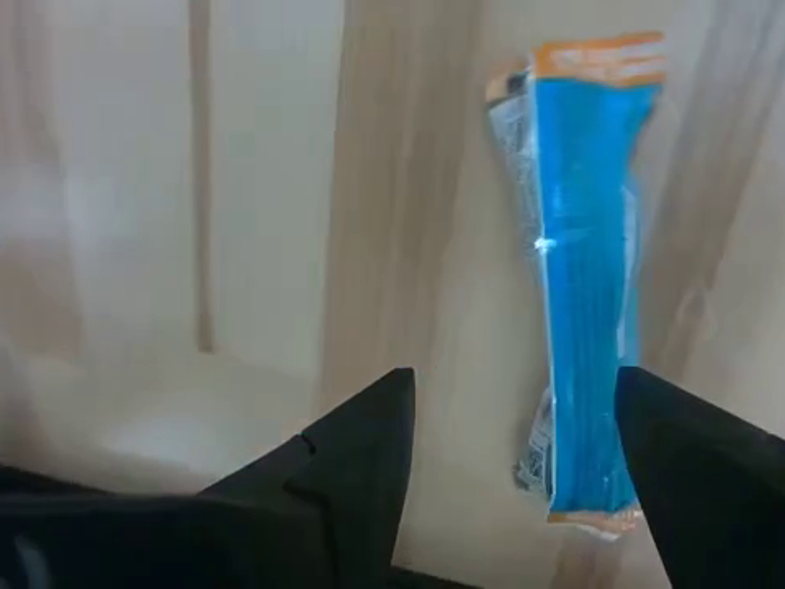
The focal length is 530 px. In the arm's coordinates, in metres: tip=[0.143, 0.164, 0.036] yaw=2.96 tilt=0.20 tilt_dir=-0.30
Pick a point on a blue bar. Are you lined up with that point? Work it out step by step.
Blue bar: pixel (586, 269)
Spot straight below the gripper: (535, 308)
Offset right in the image: about 0.013 m
Offset up in the image: about 0.018 m
Image right, in the arm's axes = (cos(yaw), sin(yaw)) = (cos(2.96), sin(2.96)) = (-0.984, 0.181)
Image up, in the arm's axes = (-sin(yaw), cos(yaw)) = (-0.181, -0.984)
Move = offset right * image right + offset up * image up = 0.013 * (-0.984, 0.181) + 0.018 * (-0.181, -0.984) = (-0.016, -0.015) m
New position = tip + move = (0.143, 0.164) + (-0.016, -0.015) = (0.127, 0.149) m
Distance to move = sqrt((-0.016)^2 + (-0.015)^2) = 0.022 m
Lined up (within 0.02 m)? 0.022 >= 0.02, so no
